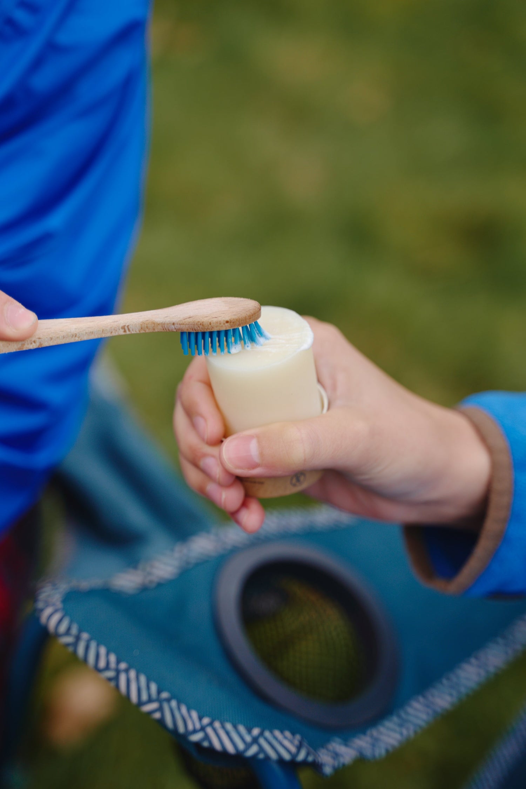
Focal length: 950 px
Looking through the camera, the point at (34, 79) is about 36cm away.
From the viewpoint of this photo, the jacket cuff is 39cm away.
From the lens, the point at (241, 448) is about 32cm away.
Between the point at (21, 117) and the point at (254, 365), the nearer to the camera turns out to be the point at (254, 365).
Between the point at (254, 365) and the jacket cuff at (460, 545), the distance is 14cm.
